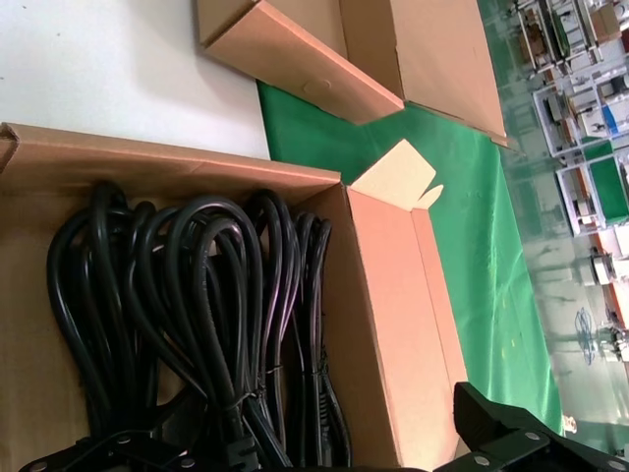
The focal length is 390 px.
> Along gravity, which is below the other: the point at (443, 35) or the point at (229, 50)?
The point at (229, 50)
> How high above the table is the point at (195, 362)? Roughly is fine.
Around 5 cm
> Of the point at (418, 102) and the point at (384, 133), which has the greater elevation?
The point at (418, 102)
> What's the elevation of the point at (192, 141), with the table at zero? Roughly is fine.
Around 0 cm
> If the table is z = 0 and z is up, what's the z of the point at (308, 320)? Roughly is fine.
Around 3 cm
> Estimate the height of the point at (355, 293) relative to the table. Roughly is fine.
Around 4 cm
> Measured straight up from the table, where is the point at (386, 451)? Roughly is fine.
Around 4 cm
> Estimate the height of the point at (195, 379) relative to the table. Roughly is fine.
Around 5 cm
